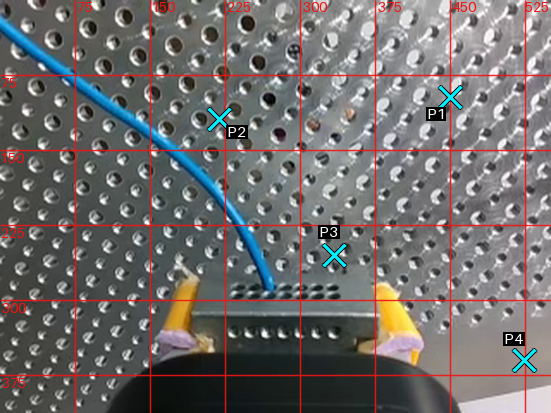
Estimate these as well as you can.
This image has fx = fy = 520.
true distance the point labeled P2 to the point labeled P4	254 millimeters
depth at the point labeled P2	291 millimeters
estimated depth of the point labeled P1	282 millimeters
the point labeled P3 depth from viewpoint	319 millimeters
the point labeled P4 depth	344 millimeters
